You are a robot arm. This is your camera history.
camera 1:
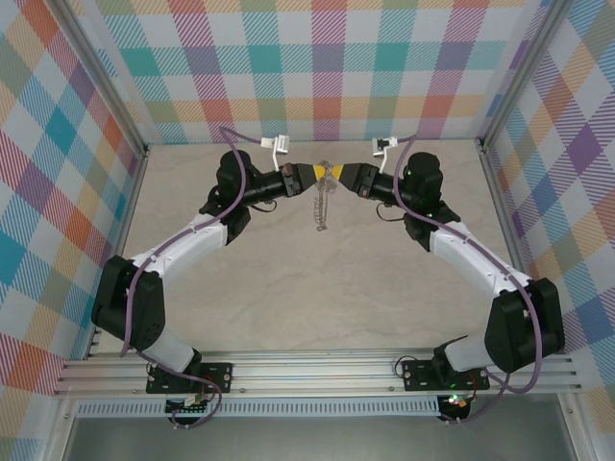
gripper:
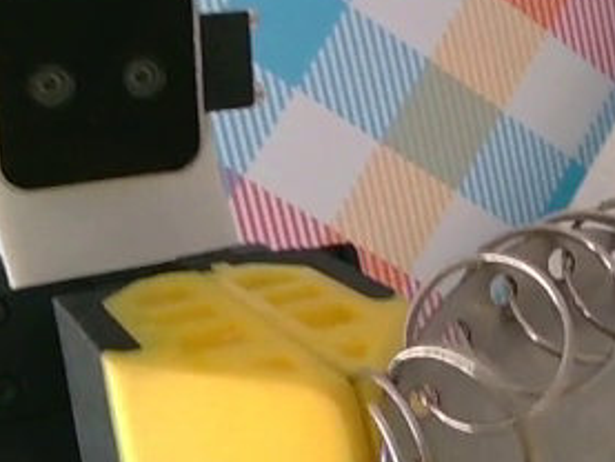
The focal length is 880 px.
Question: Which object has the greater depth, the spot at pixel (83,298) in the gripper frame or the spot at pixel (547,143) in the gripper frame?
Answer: spot at pixel (547,143) in the gripper frame

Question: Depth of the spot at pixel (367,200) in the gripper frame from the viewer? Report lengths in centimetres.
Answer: 77.6

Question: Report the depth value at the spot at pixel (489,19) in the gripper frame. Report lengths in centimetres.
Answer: 78.2

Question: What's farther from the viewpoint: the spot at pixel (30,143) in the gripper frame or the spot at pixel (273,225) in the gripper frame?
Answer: spot at pixel (273,225) in the gripper frame

